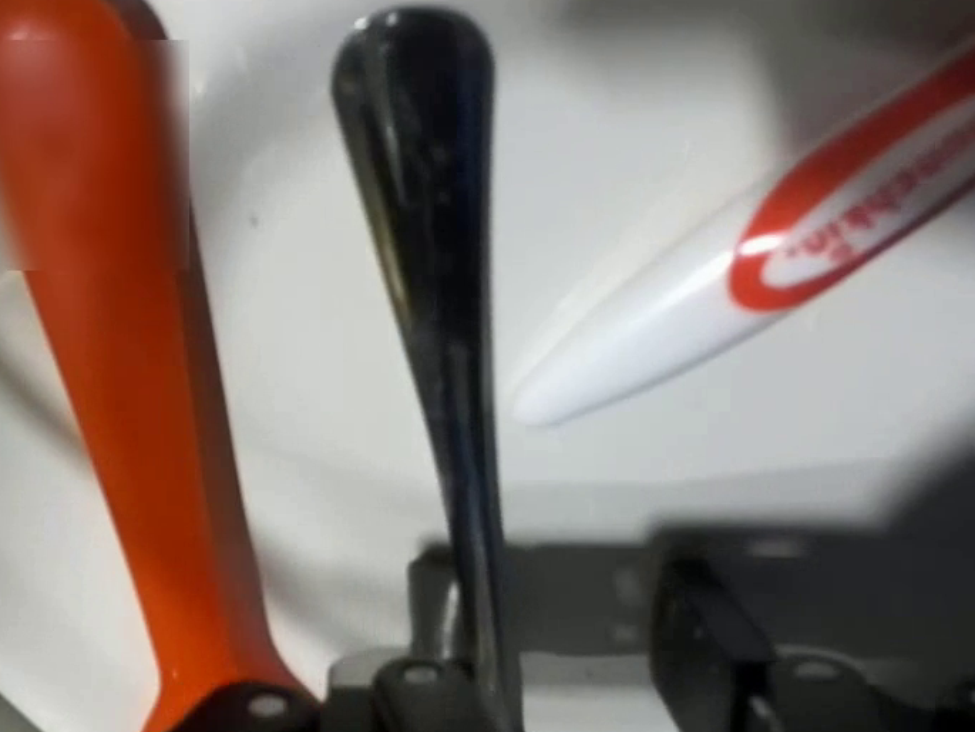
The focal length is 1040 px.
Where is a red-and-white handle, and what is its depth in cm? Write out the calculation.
Location: (878, 214)
Edge pixels: (834, 132), (905, 236)
Size in the image = √((905 - 834)² + (236 - 132)²) = 126 px
True size ≈ 1.5 cm
Distance from the camera = focal length · true size / size in the image = 1040 · 1.5 / 126 = 12.4 cm
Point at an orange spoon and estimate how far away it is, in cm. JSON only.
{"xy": [117, 336], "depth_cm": 14.6}
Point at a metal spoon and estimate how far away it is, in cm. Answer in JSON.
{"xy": [430, 208], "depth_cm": 13.6}
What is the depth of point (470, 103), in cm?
13.0
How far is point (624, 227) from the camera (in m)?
0.140
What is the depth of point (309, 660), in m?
0.184
